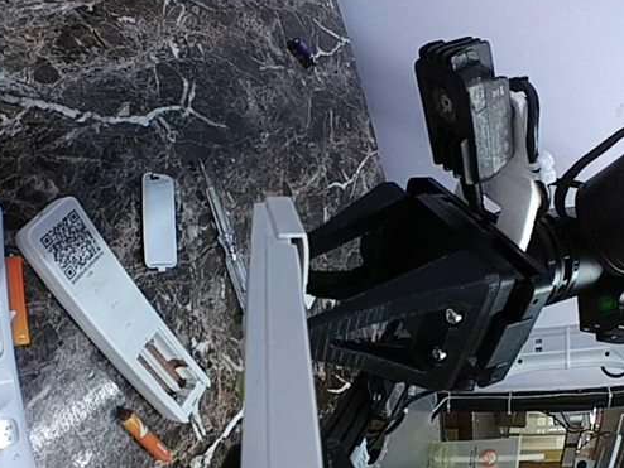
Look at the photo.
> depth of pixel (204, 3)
324 millimetres.
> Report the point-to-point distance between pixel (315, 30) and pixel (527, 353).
474 millimetres.
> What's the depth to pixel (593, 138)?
567 millimetres.
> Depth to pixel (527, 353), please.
466 millimetres.
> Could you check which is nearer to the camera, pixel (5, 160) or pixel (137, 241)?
Pixel (5, 160).
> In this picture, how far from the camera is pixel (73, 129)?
214 millimetres.
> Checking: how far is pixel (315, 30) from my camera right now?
507 millimetres.
